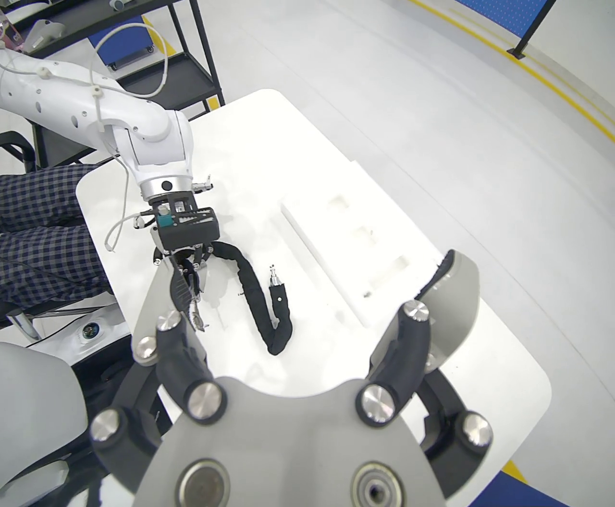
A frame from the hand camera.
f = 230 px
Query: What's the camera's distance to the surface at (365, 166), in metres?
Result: I'd say 1.314 metres.
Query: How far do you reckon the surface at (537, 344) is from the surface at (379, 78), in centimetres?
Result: My estimate is 185.3 centimetres.
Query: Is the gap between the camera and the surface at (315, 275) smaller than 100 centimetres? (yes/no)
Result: yes
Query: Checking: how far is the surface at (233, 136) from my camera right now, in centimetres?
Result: About 59.2 centimetres.
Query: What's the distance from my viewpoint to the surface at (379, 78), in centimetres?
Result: 159.4 centimetres.
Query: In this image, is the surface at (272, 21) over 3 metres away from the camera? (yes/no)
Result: no
